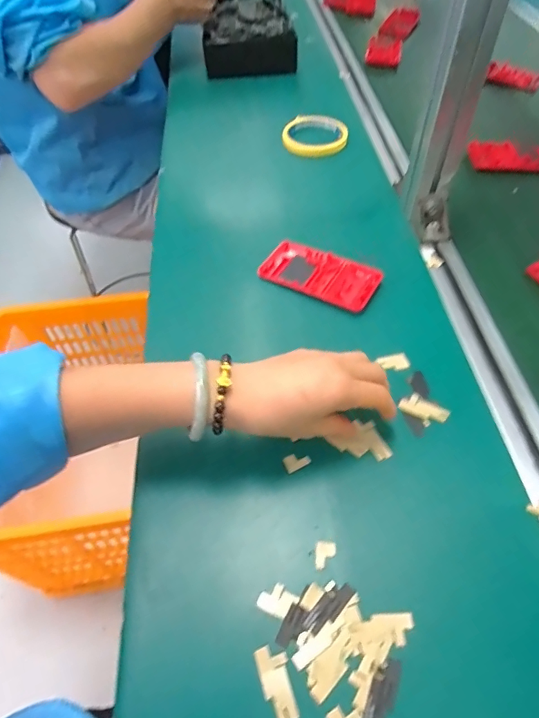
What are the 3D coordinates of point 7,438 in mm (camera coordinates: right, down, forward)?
(-165, 50, 298)

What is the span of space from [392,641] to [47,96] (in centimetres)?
81.9

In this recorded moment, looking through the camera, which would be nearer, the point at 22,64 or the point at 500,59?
the point at 22,64

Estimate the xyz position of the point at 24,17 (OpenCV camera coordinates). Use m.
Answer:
(-0.313, -0.438, 0.595)

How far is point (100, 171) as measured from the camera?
2.845 feet

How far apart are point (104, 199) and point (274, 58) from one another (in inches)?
15.77

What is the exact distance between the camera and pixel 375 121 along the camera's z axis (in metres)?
0.676

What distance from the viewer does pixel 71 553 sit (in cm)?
79.9

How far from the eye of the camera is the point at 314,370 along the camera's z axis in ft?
1.073

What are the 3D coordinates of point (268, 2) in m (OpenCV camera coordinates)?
(-0.001, -0.627, 0.800)

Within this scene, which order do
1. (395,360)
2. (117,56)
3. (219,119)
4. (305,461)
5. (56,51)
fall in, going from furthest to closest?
(219,119) → (117,56) → (56,51) → (395,360) → (305,461)

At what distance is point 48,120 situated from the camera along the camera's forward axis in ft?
2.478

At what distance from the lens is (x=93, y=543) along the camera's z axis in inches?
30.60

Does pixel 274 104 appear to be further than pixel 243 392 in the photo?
Yes

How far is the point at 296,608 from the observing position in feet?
1.009

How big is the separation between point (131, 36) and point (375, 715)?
87.5 cm

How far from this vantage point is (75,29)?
643mm

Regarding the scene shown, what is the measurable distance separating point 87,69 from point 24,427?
61.0cm

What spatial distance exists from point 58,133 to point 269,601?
804 mm

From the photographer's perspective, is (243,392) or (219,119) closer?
(243,392)

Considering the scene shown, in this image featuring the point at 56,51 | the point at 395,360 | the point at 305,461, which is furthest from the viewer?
the point at 56,51

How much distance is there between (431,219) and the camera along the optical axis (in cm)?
52.5

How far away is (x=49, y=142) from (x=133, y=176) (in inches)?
5.91
